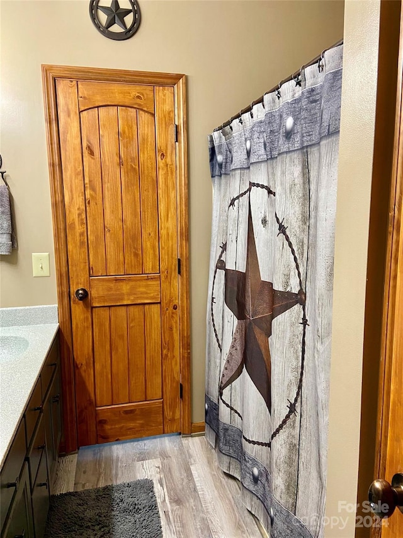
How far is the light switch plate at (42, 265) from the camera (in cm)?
221.1
